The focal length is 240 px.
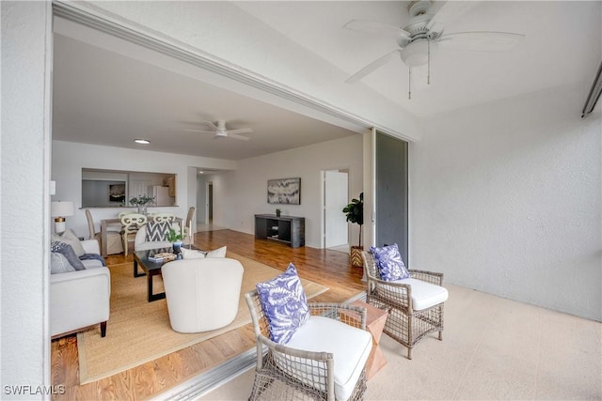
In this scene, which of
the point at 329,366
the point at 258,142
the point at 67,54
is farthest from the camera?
the point at 258,142

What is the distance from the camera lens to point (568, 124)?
274cm

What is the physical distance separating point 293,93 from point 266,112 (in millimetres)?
1580

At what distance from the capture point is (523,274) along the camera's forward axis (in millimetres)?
3047

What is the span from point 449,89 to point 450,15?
1.84 metres

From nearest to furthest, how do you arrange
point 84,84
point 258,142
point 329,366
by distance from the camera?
1. point 329,366
2. point 84,84
3. point 258,142

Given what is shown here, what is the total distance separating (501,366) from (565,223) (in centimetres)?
202

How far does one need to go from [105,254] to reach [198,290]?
4217 millimetres

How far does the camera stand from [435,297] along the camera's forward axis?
2119 millimetres

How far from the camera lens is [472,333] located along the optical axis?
7.52ft

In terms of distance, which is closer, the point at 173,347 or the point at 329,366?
the point at 329,366

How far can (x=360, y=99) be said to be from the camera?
2814mm

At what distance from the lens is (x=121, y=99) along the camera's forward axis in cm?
307

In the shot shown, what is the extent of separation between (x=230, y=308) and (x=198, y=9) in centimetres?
239

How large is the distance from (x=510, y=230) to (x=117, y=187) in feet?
32.8

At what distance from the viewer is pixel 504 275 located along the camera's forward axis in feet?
10.5

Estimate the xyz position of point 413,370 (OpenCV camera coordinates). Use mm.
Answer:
(832, 1260, 1804)

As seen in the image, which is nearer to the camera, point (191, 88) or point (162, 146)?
point (191, 88)

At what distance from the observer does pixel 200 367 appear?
70.5 inches

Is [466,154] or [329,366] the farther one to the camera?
[466,154]

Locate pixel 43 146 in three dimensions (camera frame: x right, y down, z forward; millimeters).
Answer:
(-1084, -230, 1026)

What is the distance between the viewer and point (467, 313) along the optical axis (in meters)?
2.73

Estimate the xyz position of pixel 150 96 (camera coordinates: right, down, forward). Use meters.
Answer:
(-1.85, -1.28, 3.00)
